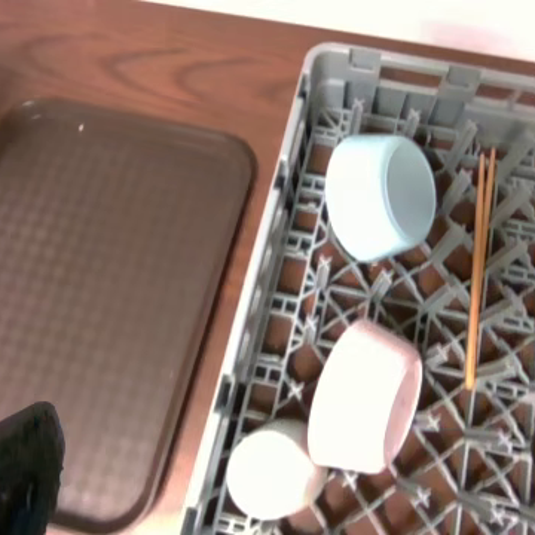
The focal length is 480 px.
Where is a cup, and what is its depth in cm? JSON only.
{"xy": [379, 177], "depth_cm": 39.1}
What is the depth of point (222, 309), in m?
0.485
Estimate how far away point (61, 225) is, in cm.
51.7
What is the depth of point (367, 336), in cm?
35.6
